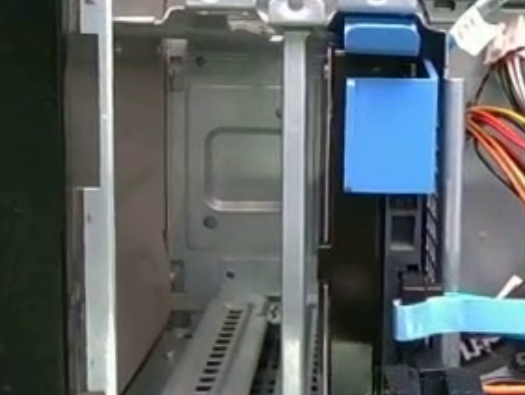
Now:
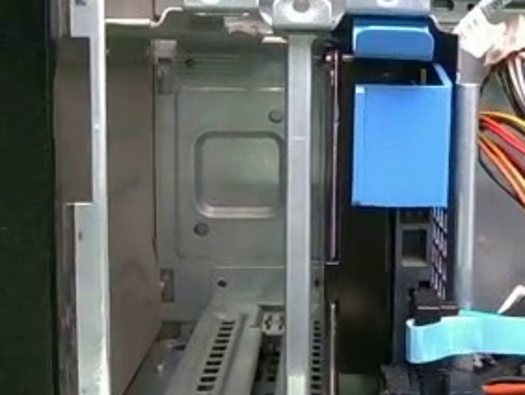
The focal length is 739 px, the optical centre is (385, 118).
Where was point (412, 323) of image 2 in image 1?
[398, 302]
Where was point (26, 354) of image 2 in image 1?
[39, 327]
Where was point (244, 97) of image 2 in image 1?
[252, 95]
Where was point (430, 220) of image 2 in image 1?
[421, 208]
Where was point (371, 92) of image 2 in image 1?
[361, 85]
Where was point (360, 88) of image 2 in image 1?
[351, 81]
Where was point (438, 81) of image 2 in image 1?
[426, 75]
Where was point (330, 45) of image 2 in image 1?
[325, 42]
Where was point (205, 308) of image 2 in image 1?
[213, 298]
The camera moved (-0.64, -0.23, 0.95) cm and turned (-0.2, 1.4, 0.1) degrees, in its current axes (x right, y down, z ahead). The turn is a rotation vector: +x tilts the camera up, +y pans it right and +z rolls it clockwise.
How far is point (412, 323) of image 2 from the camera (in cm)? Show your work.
Same point in image 1: (398, 302)
Lens distortion: small
Corrected for the turn = (398, 302) rotated by (0.2, -1.4, -0.1) degrees = (380, 299)
Parallax in x = 380 - 412 = -32 px
Pixels from centre = 380 - 385 = -5 px
Depth = (focal length * move right - pixels from centre * move ahead) / parallax = (739 * (-0.64) - (-5) * 0.95) / (-32) = (-472.96 - (-4.75)) / (-32) = -468.21 / (-32) = 14.6 cm
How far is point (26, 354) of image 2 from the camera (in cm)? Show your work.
Same point in image 1: (39, 327)
Lens distortion: small
Corrected for the turn = (39, 327) rotated by (0.2, -1.4, -0.1) degrees = (17, 327)
Parallax in y = 327 - 354 = -27 px
Pixels from centre = 327 - 118 = 209 px
Depth = (focal length * move down - pixels from centre * move ahead) / parallax = (739 * (-0.23) - 209 * 0.95) / (-27) = (-169.97 - 198.55) / (-27) = -368.52 / (-27) = 13.6 cm
